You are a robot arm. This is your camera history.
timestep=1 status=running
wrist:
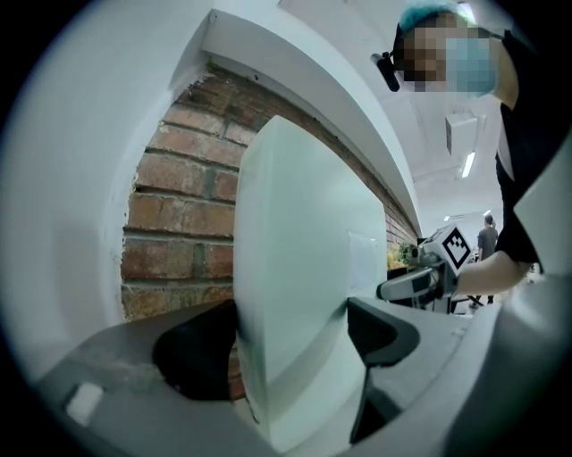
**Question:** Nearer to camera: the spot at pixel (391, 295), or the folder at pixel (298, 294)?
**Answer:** the folder at pixel (298, 294)

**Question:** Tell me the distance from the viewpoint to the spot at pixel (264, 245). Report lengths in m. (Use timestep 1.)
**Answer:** approximately 0.061 m

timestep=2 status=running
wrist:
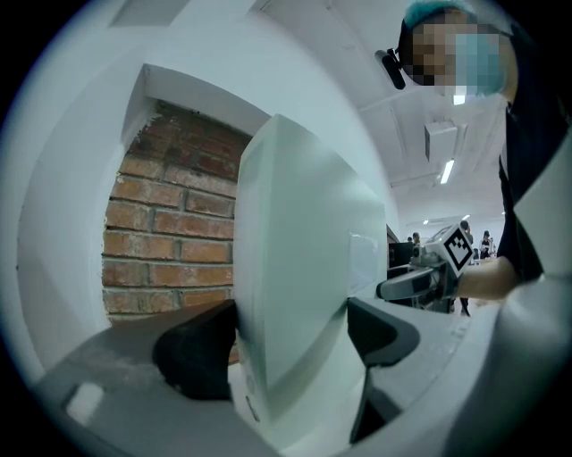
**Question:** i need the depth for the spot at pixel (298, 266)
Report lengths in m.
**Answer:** approximately 0.078 m

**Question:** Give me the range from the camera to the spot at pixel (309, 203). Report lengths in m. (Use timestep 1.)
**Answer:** approximately 0.078 m

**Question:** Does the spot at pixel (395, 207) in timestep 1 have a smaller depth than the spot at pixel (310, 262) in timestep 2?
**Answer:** no

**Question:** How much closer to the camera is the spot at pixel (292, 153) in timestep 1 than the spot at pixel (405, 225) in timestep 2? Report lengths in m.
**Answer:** 2.821 m

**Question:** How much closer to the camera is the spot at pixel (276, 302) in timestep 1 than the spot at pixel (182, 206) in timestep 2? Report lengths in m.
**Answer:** 0.198 m

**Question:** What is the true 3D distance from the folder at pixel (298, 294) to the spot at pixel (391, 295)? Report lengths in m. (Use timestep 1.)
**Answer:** approximately 0.151 m

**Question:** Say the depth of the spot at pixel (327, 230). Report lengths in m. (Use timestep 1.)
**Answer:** approximately 0.086 m

